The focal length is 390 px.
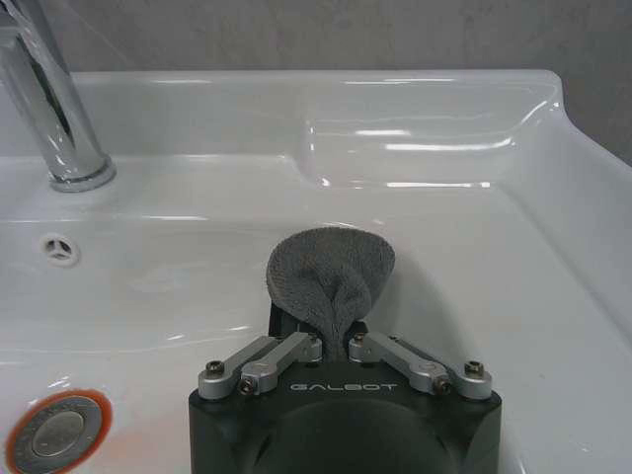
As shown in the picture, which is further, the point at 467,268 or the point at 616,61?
the point at 616,61

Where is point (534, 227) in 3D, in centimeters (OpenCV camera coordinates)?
(16.9, -0.9, 29.0)

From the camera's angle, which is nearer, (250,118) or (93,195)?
(93,195)

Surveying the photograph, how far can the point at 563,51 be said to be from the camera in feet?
1.111

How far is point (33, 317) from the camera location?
1.041ft

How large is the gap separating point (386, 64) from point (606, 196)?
0.201 meters

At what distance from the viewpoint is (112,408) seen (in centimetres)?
29.7

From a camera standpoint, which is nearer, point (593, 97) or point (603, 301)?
point (603, 301)

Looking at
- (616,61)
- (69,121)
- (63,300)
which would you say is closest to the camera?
(69,121)

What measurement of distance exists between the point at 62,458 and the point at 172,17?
1.132ft

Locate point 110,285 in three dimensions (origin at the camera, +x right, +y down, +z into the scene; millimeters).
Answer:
(-162, 38, 309)

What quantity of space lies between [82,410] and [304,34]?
0.352m

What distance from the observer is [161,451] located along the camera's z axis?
0.934ft

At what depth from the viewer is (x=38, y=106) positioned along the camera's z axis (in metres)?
0.273

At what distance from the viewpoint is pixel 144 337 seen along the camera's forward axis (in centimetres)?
31.3

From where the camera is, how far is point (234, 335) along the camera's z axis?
1.003ft

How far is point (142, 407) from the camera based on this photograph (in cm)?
29.6

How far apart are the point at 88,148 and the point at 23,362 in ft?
0.604

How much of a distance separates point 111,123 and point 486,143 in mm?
333

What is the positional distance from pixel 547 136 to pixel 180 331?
338 mm

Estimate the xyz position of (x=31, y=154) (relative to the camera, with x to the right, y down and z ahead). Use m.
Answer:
(-0.256, -0.077, 0.348)

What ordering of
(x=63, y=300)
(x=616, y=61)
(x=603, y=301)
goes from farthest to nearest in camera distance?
(x=616, y=61) → (x=63, y=300) → (x=603, y=301)

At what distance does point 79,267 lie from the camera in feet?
0.995
